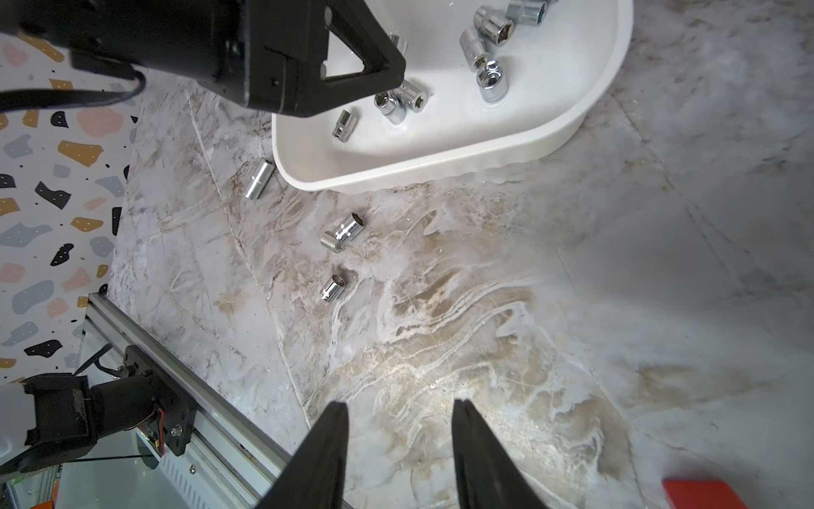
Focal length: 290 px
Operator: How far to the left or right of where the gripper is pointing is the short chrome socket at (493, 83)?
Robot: Approximately 6.5 cm right.
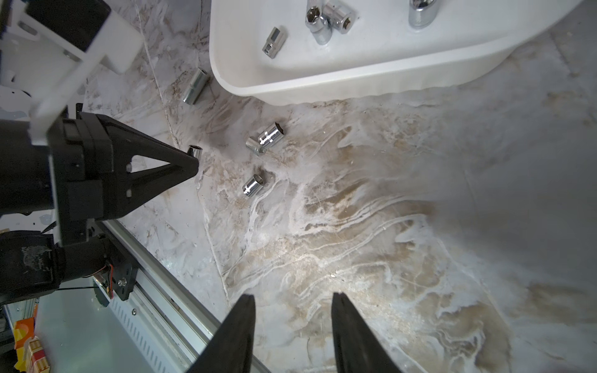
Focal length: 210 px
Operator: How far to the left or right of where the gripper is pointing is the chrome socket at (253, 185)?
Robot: Approximately 4.7 cm left.
